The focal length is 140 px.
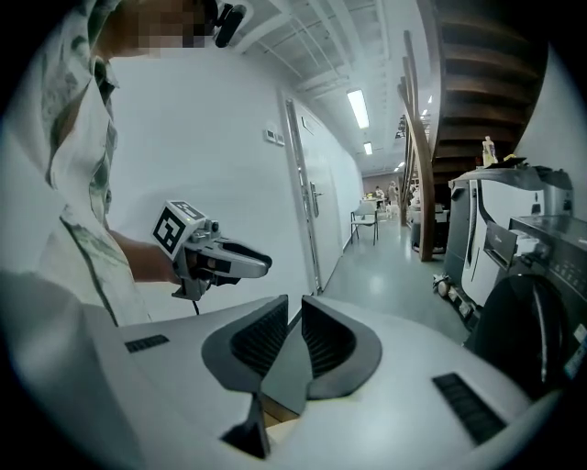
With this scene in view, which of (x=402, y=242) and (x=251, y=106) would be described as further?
(x=402, y=242)

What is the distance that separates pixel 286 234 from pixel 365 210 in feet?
7.67

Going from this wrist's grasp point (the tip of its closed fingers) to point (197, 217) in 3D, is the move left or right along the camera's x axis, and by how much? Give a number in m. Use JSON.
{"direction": "left", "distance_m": 0.136}

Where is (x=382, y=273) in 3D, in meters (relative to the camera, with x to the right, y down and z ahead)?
(1.104, 0.515, 1.556)

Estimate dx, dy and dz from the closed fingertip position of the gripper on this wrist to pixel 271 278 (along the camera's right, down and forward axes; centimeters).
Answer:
(-16.5, 27.4, 83.9)

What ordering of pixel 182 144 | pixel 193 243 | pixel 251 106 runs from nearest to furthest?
pixel 193 243, pixel 182 144, pixel 251 106

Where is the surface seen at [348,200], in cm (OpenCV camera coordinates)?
(109.2, -66.5, 271.5)

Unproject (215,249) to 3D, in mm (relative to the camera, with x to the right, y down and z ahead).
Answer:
(-113, 23, 178)

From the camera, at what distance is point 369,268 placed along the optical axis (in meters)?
1.73

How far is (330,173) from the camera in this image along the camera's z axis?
6.302 ft

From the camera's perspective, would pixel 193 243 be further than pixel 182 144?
No

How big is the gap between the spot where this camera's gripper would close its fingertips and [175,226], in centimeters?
16.6

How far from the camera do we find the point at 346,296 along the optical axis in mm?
1327

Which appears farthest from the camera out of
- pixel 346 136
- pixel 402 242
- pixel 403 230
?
pixel 346 136

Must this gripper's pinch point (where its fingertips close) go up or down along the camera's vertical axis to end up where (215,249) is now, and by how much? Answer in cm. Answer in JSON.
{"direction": "up", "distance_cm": 3.0}

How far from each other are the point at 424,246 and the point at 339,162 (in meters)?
2.01

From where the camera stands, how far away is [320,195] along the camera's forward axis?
1532 mm

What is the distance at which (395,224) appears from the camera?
11.207 ft

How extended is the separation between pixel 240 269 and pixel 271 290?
0.85 m

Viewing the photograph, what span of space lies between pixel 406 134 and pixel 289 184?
2.38 meters

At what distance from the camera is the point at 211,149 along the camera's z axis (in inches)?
24.05

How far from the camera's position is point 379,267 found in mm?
1683

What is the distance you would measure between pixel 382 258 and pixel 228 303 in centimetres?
209.5

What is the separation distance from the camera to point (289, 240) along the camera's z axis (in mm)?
1130

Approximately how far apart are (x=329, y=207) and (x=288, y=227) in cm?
87.1

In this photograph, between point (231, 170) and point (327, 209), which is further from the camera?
point (327, 209)

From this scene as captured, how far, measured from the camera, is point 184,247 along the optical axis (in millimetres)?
150
